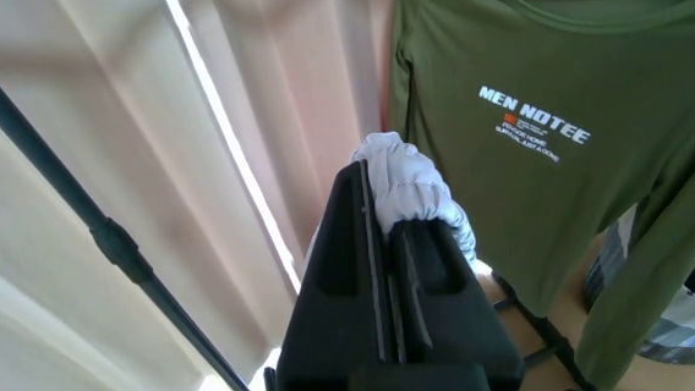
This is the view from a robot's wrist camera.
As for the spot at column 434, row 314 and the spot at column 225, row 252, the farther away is the spot at column 225, row 252.
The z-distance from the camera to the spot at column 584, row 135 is 465 mm.
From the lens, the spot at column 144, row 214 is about 636 mm away.
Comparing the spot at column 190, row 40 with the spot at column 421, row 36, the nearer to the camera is the spot at column 190, row 40.
